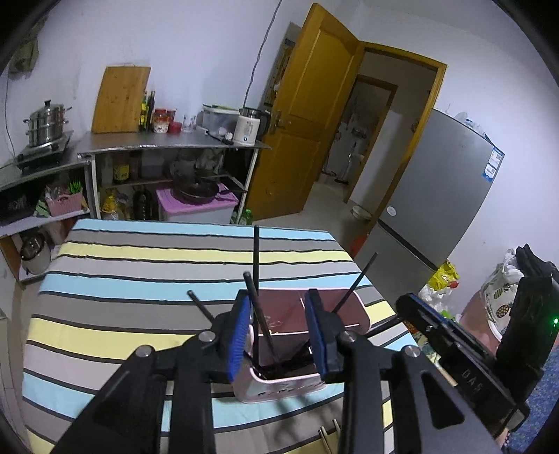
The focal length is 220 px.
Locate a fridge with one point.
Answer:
(437,196)

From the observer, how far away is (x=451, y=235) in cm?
86.9

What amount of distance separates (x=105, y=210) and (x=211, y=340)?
1.384 meters

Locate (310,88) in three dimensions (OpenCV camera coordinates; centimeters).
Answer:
(26.2, -115.6, 133.5)

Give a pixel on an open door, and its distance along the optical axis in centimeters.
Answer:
(304, 140), 167.1 centimeters

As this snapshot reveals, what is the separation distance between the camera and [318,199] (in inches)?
113.17

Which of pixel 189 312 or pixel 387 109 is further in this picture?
pixel 387 109

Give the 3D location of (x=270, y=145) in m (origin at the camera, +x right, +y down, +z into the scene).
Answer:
(-0.041, -0.700, 1.486)

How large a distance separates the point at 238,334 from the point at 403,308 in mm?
139

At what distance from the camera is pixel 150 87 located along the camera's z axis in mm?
921

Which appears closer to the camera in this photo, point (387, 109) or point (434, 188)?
point (434, 188)

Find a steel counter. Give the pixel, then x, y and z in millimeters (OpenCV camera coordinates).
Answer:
[167,143], at (-554, -490, 915)

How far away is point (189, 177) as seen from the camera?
133.9cm

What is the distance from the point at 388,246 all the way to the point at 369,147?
2138 mm

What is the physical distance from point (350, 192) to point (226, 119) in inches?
92.86

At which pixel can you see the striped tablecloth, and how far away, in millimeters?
[139, 272], 332 millimeters

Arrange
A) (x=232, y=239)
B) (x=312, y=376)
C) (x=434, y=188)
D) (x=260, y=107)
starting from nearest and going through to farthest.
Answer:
1. (x=312, y=376)
2. (x=232, y=239)
3. (x=434, y=188)
4. (x=260, y=107)

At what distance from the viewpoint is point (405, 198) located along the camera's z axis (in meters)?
1.027

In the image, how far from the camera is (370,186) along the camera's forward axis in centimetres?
280.1

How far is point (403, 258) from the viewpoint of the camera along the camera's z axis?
1090mm

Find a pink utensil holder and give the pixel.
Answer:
(346, 307)

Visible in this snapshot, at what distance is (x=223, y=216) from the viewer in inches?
57.12
